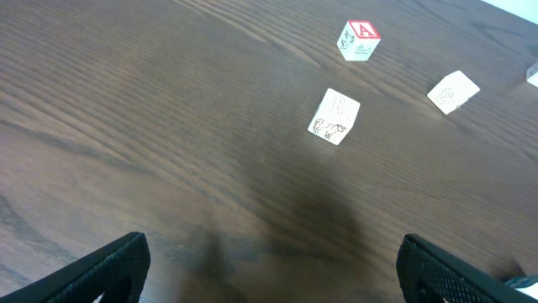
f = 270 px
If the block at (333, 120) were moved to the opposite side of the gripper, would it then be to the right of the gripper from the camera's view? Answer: no
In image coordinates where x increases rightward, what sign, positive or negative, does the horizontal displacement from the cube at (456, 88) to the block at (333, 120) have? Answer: negative
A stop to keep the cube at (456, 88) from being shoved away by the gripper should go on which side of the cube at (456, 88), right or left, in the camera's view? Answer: right
